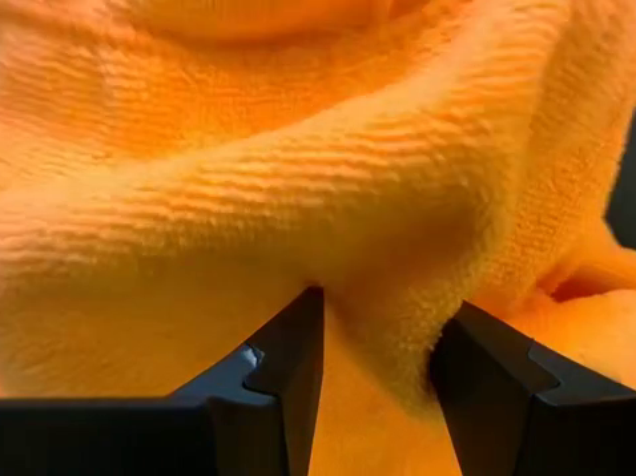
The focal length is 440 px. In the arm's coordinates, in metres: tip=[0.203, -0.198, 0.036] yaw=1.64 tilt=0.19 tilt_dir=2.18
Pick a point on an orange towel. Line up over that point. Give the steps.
Orange towel: at (378, 313)
Going straight down, the gripper lands at: (384, 311)
Gap right in the image ≈ -0.006 m
Gap up in the image ≈ 0.007 m
Image right, in the arm's axes = (cos(yaw), sin(yaw)) = (cos(1.64), sin(1.64)) = (-0.069, 0.998)
Image up, in the arm's axes = (-sin(yaw), cos(yaw)) = (-0.998, -0.069)
Move = gap right · image right + gap up · image up = -0.006 · (-0.069, 0.998) + 0.007 · (-0.998, -0.069) = (-0.007, -0.006) m
Target = tip + move = (0.203, -0.198) + (-0.007, -0.006) = (0.196, -0.204) m
Length of the move = √((-0.007)² + (-0.006)²) = 0.009 m
Lined up before the move (within 0.02 m)? 0.009 < 0.02, so yes
